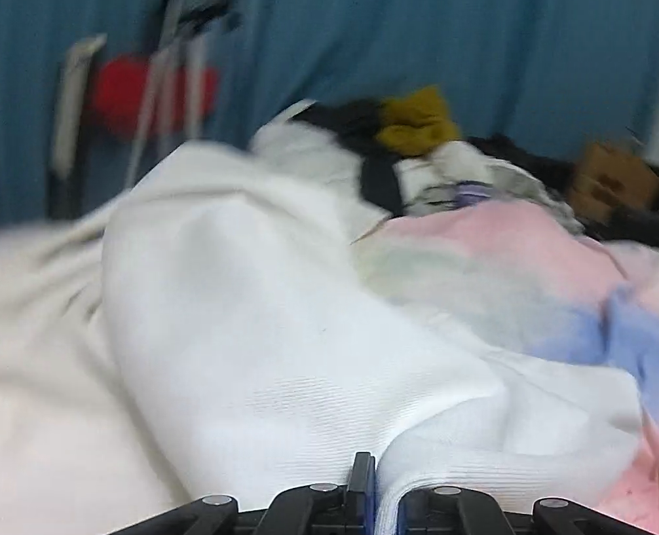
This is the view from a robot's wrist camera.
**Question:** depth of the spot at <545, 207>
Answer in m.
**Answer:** Roughly 1.32 m from the viewpoint.

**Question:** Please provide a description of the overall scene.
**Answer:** A black gripper at the bottom of the view is positioned at a piece of white ribbed fabric. Behind it lies a pile of clothing and cloth in various colours, including pink, blue, black and mustard yellow. A blue curtain hangs across the background.

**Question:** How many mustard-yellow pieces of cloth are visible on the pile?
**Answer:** One.

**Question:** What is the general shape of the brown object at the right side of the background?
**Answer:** Roughly box-shaped.

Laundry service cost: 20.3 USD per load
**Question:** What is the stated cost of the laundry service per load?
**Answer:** 20.3 USD.

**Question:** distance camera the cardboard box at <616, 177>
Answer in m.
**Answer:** The depth is 1.59 m.

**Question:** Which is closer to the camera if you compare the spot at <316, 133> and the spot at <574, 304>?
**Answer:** The spot at <574, 304>, it seems.

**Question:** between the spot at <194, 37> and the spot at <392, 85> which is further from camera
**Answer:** The spot at <392, 85>, it's more distant.

